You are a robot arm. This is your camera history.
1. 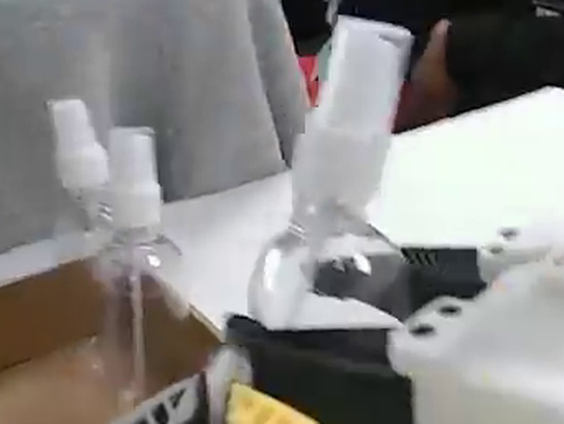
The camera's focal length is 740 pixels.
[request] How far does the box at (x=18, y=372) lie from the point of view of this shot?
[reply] Approx. 408 millimeters.
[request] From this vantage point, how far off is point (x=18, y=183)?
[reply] Approx. 515 millimeters.
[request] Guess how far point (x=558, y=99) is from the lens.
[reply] Approx. 713 millimeters.
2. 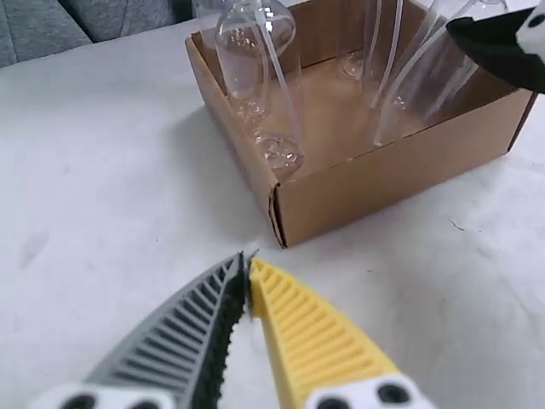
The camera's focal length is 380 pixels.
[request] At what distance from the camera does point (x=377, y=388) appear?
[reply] Approx. 80 millimeters.
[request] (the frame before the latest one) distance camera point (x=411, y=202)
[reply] Approx. 558 millimeters.
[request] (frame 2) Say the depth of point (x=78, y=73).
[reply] Approx. 426 millimeters.
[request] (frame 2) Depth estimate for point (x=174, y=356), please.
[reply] Approx. 89 millimeters.
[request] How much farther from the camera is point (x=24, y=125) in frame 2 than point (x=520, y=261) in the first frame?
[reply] 195 millimeters.
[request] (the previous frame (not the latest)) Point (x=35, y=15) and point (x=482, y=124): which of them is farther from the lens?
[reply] Point (x=482, y=124).
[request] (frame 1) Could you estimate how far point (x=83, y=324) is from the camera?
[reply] Approx. 423 millimeters.
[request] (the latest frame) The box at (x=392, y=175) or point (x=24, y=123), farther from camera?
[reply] Point (x=24, y=123).
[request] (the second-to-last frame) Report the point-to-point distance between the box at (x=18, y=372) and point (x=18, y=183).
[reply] Approx. 157 millimeters.
